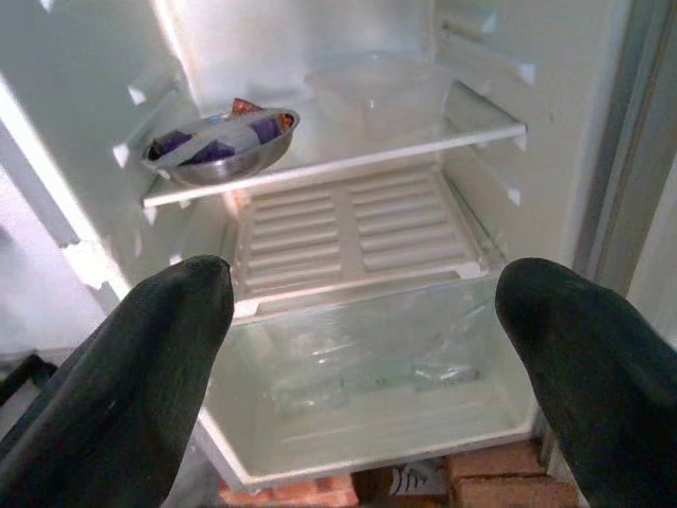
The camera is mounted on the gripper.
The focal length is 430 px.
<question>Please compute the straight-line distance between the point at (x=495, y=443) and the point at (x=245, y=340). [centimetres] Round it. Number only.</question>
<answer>37</answer>
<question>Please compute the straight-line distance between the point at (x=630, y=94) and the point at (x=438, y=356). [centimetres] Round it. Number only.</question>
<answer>41</answer>
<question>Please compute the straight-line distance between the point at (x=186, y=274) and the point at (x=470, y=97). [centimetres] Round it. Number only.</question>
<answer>47</answer>
